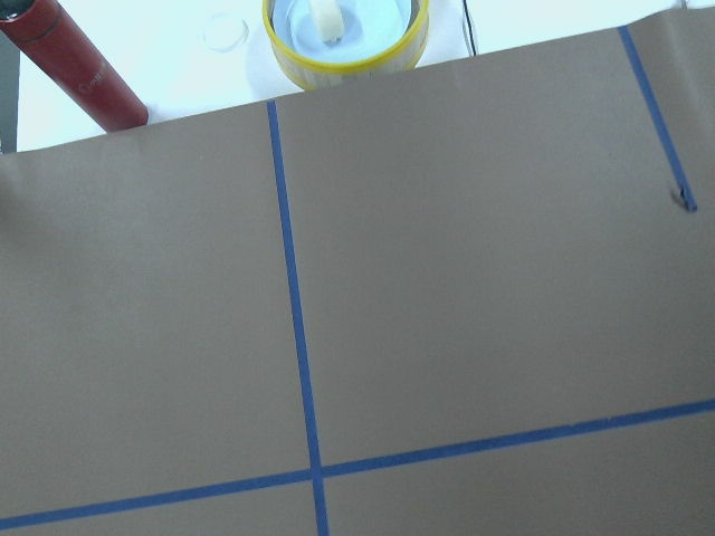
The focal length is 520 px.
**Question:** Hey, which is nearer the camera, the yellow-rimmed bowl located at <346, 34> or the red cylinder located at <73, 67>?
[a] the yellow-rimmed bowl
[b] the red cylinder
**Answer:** [b]

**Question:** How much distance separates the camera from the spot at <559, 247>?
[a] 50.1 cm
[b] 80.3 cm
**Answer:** [a]

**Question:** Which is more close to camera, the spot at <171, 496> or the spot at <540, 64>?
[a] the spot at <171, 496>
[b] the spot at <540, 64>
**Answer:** [a]

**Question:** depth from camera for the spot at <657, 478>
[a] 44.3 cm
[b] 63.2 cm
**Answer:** [a]

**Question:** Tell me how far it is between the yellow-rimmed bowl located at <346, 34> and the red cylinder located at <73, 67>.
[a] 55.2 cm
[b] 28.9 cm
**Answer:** [b]

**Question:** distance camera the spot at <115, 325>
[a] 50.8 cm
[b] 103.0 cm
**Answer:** [a]

